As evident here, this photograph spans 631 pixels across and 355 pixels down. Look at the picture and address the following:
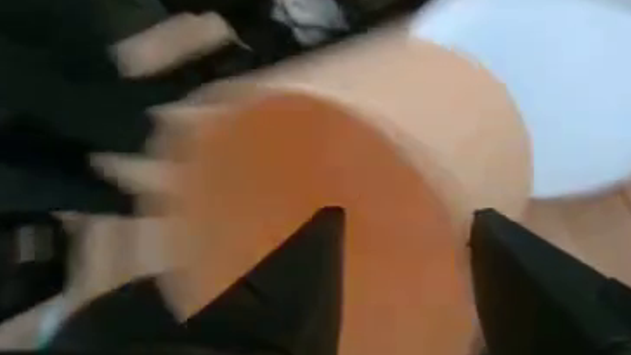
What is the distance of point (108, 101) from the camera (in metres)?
0.167

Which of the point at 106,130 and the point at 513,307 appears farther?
the point at 106,130

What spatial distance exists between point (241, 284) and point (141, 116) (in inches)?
4.03

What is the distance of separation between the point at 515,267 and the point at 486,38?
48.5 cm

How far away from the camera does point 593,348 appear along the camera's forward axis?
62 mm

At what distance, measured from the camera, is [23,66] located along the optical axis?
166mm

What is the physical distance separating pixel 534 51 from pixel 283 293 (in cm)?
48.7

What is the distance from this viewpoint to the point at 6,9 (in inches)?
6.48

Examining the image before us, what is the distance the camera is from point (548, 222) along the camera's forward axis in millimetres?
403

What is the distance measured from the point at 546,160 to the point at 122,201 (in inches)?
13.92

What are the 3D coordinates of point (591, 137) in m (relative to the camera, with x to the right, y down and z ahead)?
(0.217, -0.031, 0.424)

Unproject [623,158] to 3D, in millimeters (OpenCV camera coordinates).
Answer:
(231, -14, 405)

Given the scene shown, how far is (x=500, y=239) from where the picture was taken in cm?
8.9

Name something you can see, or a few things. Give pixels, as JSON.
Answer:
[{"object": "cup", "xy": [371, 172]}]

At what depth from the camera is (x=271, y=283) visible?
7.6cm

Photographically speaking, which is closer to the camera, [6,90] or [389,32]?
[6,90]

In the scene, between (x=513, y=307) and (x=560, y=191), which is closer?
(x=513, y=307)

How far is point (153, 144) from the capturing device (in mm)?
161
